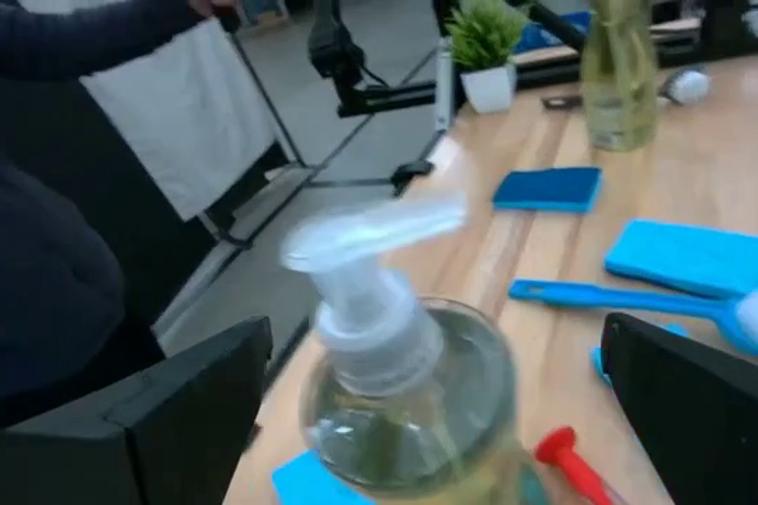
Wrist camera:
**In the OpenGL convention, where the camera looks down the negative z axis, which object has the more negative z value, the bottle @ (407, 408) or the blue sponge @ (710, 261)?**
The blue sponge

**If this photo were flipped left to right, which half would the blue sponge appear in, right or left?**
Left

**If a cursor that belongs on the blue sponge sat on the bottle @ (407, 408) instead, which way would it be off, left or right?**
Left

